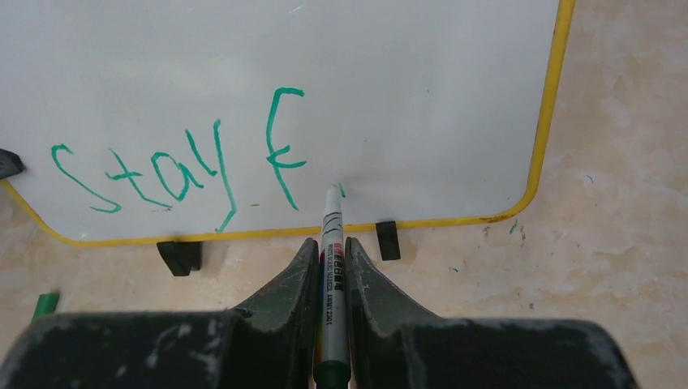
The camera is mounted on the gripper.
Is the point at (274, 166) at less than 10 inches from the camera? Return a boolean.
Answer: True
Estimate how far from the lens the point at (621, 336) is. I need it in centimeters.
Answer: Around 21.8 centimeters.
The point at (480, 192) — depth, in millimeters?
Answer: I'd estimate 211 millimeters.
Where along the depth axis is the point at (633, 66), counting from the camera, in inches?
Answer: The camera is 10.4 inches from the point at (633, 66).
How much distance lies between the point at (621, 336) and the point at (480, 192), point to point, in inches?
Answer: The distance is about 5.1 inches.
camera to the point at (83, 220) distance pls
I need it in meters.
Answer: 0.258 meters.
